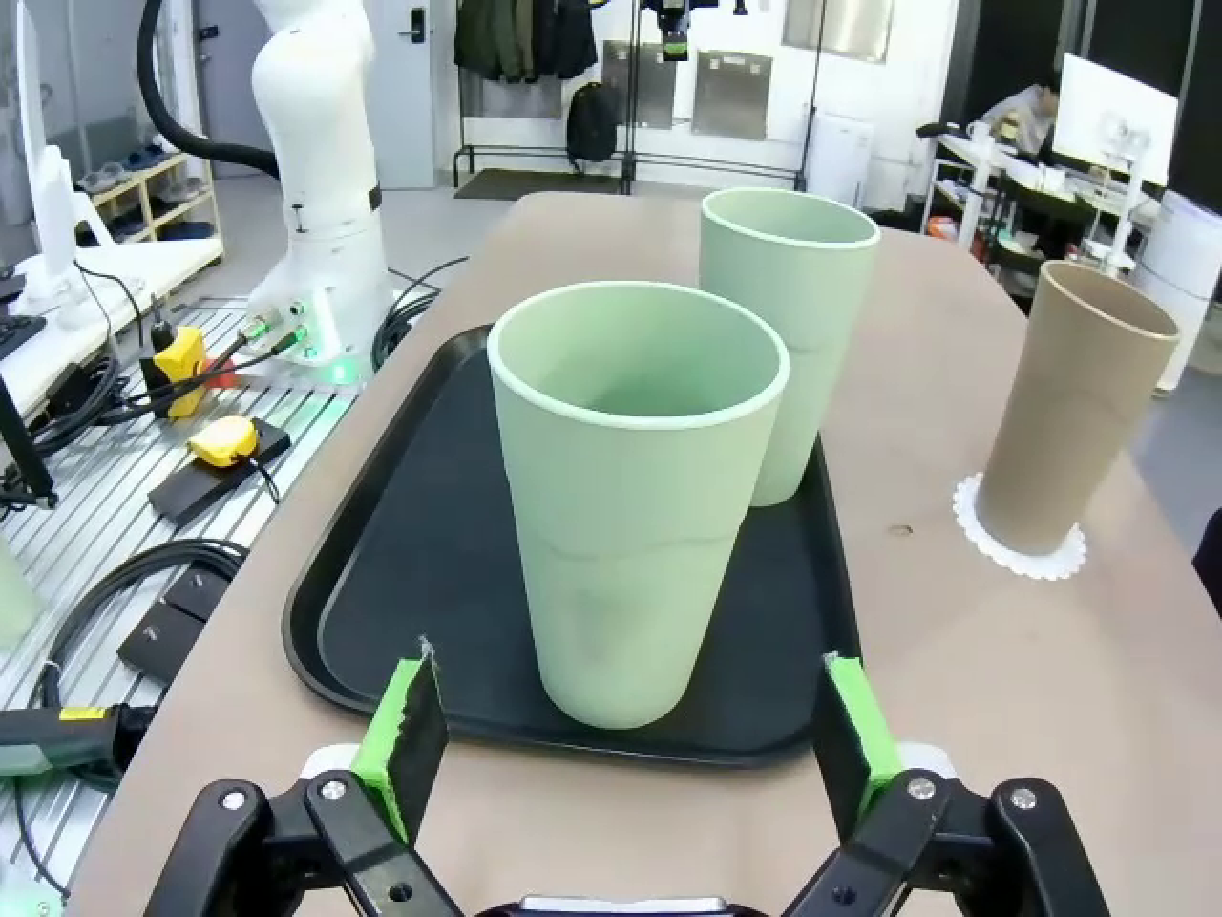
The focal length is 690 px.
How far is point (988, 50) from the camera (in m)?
3.133
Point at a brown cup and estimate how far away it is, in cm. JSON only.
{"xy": [1100, 342], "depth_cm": 26.5}
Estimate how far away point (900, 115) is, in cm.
336.9
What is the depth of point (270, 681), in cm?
27.6
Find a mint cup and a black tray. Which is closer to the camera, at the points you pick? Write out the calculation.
Mint cup: at (638, 390), depth ≈ 24.6 cm
Black tray: at (417, 554), depth ≈ 34.0 cm
Depths: 24.6 < 34.0
Closer to the camera: mint cup
